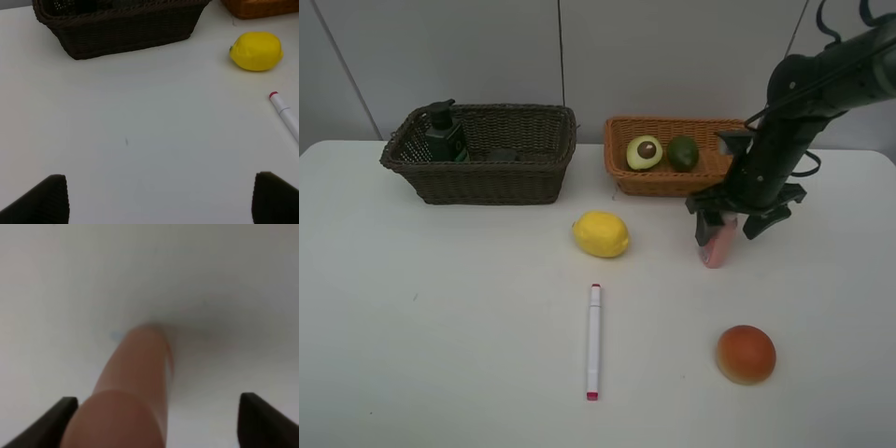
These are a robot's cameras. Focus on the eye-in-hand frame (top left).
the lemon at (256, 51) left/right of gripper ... right
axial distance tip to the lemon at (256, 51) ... 372 mm
